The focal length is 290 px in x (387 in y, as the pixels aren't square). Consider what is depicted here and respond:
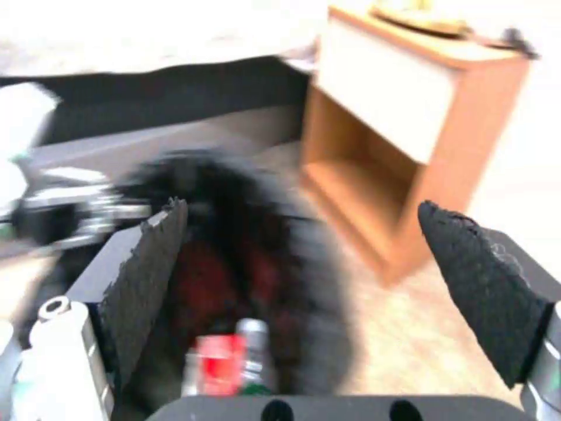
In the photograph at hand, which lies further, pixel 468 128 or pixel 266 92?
pixel 266 92

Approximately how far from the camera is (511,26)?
26.37 inches

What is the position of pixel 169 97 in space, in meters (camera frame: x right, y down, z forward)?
(-0.283, -0.213, 0.710)

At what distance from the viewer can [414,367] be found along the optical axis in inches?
23.80

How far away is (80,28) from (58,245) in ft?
1.361

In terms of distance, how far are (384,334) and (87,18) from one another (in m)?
0.766

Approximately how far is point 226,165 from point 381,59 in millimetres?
473

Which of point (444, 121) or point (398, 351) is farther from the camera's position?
point (398, 351)

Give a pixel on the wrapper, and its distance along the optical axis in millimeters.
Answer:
[216,362], 391 millimeters

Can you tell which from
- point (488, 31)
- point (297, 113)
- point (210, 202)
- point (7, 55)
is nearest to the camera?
point (210, 202)

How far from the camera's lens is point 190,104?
0.753 meters

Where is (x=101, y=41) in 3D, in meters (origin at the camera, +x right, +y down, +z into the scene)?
(-0.345, -0.243, 0.537)

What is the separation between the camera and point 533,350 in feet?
0.241

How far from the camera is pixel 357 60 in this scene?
2.197 feet

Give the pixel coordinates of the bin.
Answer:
(233, 246)

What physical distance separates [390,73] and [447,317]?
46.8 cm

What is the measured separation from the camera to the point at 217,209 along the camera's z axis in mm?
329

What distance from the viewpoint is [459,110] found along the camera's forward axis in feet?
1.789

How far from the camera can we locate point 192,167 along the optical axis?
0.992 feet
